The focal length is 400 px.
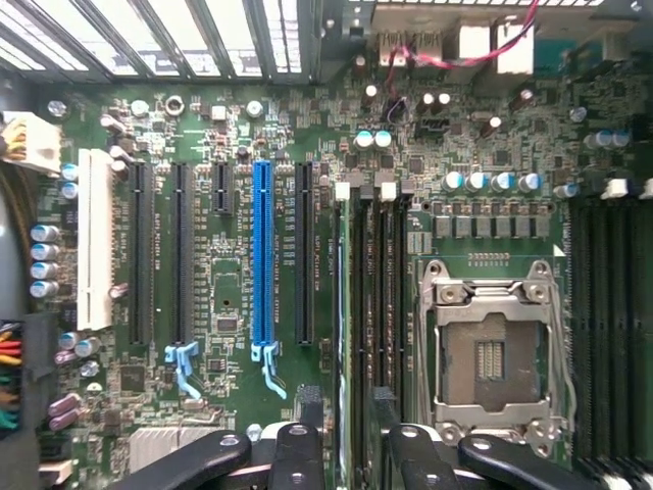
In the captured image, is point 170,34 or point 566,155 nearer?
point 170,34

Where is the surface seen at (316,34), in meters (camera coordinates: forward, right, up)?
(0.165, -0.004, 0.089)

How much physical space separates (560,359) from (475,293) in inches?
2.32

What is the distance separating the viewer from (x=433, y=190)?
21.2 cm

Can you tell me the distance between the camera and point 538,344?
0.210m

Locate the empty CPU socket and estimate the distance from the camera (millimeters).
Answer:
(490,353), 208 millimeters

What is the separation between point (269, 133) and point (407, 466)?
0.560ft

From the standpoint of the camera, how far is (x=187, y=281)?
0.649 ft

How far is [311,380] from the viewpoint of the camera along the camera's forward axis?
207 millimetres

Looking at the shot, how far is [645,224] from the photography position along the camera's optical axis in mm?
213

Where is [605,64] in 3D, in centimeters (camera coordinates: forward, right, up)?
(19.7, 13.9, 9.2)

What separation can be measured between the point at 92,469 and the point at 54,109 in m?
0.185

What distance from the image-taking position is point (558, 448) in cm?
21.1

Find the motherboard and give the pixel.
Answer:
(230,276)

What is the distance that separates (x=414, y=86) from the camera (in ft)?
0.690

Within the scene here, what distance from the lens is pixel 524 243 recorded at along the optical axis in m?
0.213

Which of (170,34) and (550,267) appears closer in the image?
(170,34)

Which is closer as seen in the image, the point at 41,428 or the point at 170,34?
the point at 170,34

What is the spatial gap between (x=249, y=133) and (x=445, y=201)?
10.9 centimetres
